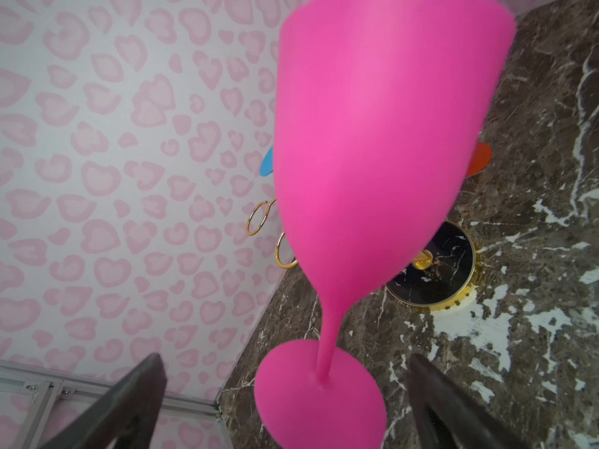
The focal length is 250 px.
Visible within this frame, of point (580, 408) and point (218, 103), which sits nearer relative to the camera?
point (580, 408)

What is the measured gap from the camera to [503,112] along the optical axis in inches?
19.64

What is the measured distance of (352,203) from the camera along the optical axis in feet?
0.283

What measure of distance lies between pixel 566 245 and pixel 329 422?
40.6cm

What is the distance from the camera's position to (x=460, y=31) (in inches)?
2.75

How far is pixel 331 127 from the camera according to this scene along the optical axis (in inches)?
3.12

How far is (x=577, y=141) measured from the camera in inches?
15.65

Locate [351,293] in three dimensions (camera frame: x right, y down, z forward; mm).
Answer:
(22, 28, 112)

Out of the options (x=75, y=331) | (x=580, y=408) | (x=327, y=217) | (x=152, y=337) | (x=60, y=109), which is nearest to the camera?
(x=327, y=217)

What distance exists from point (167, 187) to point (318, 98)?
604mm

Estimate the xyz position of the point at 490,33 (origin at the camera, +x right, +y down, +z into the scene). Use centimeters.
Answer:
(5.2, -4.9, 7.3)

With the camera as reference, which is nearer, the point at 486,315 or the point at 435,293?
the point at 486,315

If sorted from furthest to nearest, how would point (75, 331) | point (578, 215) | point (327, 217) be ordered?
point (75, 331) > point (578, 215) > point (327, 217)

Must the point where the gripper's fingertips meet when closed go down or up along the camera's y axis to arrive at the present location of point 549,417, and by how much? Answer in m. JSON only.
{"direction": "down", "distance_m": 0.146}

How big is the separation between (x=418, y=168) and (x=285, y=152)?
47 mm

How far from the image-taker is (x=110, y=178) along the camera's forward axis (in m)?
0.525

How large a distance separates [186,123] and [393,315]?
594 mm

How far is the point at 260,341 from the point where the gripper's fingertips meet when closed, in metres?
0.654

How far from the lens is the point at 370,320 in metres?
0.492

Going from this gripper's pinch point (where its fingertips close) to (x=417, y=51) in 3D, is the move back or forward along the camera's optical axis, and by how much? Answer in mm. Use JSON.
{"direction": "back", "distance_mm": 24}

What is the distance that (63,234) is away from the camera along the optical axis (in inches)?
19.58

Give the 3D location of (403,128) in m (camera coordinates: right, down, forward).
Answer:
(0.030, -0.026, 0.076)

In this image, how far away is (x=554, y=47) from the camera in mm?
489

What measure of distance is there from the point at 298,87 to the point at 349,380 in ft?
0.475

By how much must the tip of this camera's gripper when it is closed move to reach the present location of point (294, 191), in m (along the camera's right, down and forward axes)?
(0.005, -0.063, 0.004)

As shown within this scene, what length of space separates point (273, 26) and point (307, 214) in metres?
0.739

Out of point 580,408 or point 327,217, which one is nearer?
point 327,217
